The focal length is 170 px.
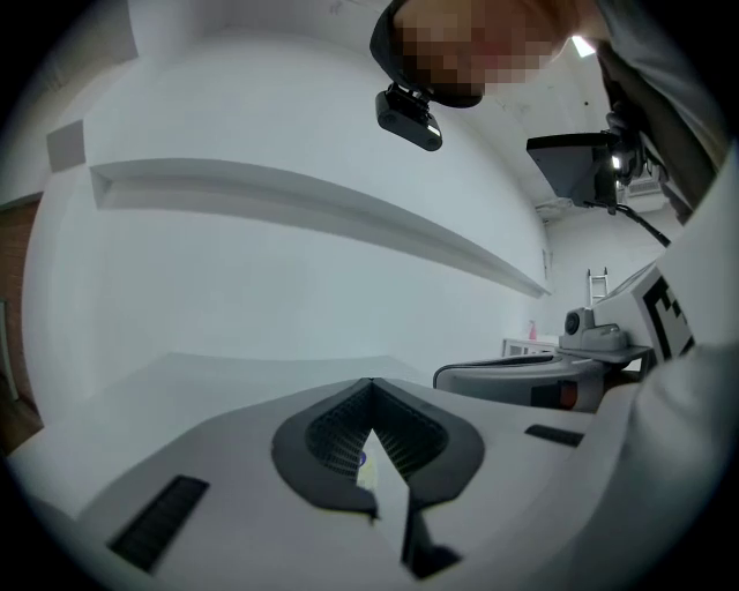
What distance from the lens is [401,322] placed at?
3.093ft

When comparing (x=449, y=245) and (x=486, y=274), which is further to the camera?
(x=486, y=274)

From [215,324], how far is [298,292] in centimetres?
36.5

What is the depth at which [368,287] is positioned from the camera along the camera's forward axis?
859mm

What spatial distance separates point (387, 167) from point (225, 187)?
2.477 ft

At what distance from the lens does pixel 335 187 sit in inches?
25.62

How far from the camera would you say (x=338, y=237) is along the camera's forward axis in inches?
31.33

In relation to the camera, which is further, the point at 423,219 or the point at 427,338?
the point at 427,338

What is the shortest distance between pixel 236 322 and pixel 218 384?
0.811 feet

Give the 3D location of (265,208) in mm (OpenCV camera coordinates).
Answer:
(-451, -373, 641)

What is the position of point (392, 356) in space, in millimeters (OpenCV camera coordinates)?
(121, 333, 907)

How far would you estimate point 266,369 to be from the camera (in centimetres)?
61.0

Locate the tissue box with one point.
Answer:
(367, 466)

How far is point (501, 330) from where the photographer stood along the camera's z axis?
1547 millimetres

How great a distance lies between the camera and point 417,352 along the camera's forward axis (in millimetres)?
992

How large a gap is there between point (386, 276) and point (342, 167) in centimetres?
55.6

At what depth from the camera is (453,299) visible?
1.157 m

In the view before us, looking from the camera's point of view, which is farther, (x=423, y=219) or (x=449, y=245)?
(x=449, y=245)
